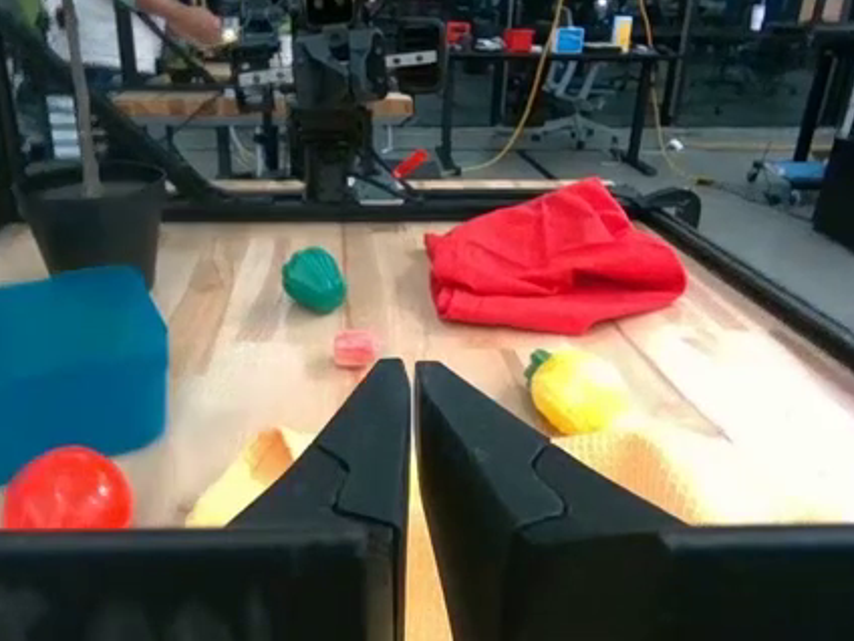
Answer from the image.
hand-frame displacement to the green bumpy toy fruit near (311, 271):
left by 51 mm, down by 124 mm, forward by 396 mm
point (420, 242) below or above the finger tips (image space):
above
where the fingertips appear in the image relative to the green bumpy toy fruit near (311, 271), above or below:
below
